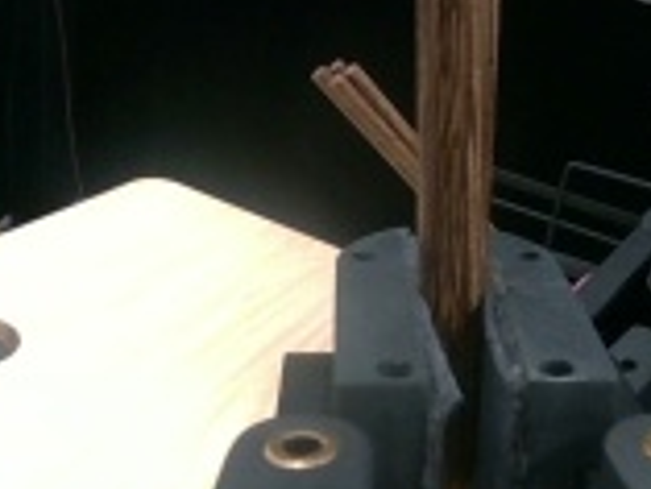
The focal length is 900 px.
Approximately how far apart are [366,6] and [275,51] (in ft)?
0.584

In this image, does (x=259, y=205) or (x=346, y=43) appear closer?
(x=346, y=43)

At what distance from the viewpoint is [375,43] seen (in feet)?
4.253

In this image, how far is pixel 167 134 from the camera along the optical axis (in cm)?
156.7

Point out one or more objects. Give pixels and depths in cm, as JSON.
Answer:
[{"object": "stick", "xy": [462, 64], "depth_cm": 8.4}]

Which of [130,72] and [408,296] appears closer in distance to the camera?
[408,296]

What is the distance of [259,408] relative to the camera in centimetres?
49.6

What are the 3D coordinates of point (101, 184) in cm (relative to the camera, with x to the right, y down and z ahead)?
(-41.5, -11.2, 168.9)

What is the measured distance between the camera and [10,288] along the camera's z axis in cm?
56.5

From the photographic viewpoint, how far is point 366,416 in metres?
0.078

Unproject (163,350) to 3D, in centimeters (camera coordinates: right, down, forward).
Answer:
(-9.4, 6.2, 53.0)

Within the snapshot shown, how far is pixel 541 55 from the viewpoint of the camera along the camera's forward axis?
1.177 meters

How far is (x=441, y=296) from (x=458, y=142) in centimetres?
1.7

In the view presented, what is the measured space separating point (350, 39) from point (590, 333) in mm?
1267

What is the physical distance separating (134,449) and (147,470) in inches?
0.61

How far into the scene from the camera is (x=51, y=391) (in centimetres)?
48.4

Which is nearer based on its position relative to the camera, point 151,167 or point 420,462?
point 420,462

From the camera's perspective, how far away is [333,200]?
4.708ft
